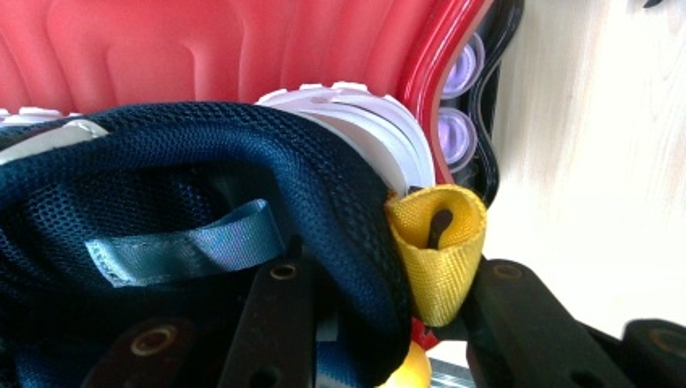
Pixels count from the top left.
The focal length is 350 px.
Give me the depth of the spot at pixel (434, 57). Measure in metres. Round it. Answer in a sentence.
The range from the camera to the spot at pixel (434, 57) is 0.15 metres.
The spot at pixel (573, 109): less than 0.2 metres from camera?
nope
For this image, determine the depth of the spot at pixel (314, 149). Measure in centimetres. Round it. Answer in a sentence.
The distance from the camera to the spot at pixel (314, 149) is 8 centimetres.
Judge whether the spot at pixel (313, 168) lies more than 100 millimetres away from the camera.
nope
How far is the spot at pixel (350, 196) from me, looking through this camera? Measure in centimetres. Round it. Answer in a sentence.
The spot at pixel (350, 196) has a depth from the camera of 8 centimetres.
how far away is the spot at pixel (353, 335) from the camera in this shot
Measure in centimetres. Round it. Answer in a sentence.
Relative to the camera, the spot at pixel (353, 335) sits at a depth of 8 centimetres.
